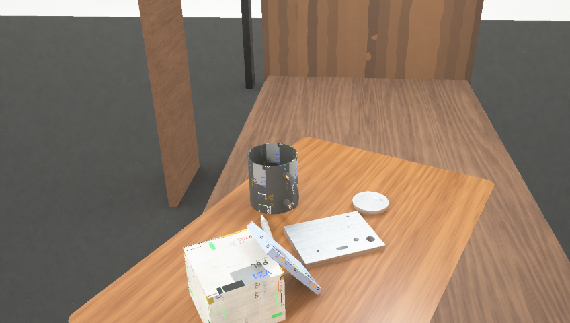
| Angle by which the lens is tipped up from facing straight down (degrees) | 62° |
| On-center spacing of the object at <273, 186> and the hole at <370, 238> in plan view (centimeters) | 20.7cm |
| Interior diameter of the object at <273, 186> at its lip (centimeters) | 8.6cm |
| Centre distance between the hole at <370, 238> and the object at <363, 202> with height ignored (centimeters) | 10.9cm |
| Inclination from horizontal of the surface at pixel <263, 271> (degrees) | 0° |
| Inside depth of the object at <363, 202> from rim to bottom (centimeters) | 1.0cm |
